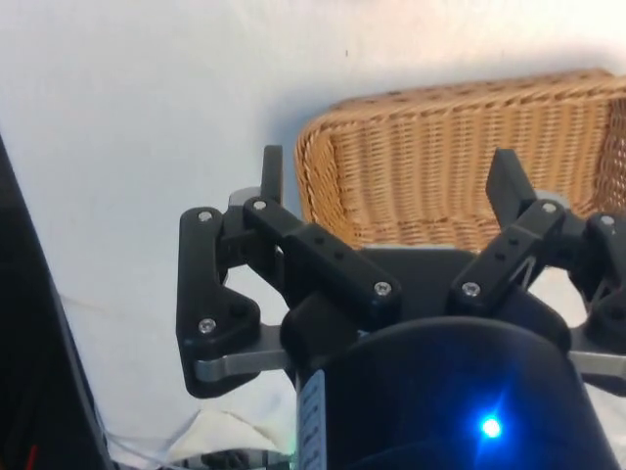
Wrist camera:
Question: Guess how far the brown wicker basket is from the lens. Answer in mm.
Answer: 535 millimetres

